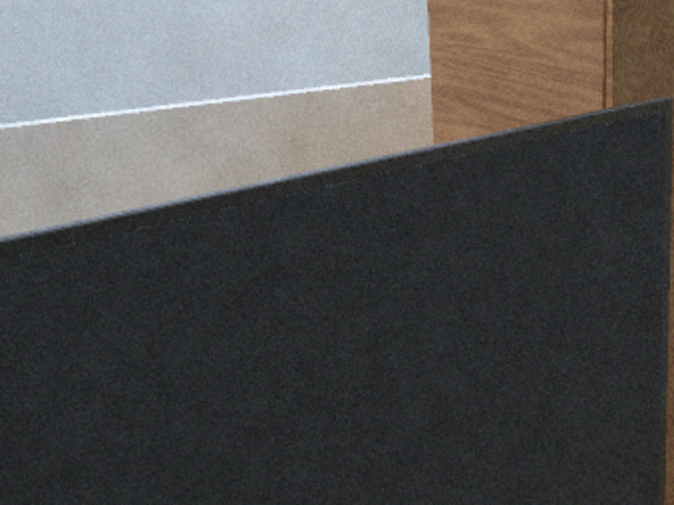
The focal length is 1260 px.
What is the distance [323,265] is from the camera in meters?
0.75

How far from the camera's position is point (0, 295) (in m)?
0.64

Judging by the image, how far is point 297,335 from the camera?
74.9 cm

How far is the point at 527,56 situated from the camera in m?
1.03

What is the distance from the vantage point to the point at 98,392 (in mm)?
679

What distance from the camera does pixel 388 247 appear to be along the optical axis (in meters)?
0.78

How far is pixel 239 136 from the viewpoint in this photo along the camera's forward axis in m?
1.38

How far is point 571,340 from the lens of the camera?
2.950ft
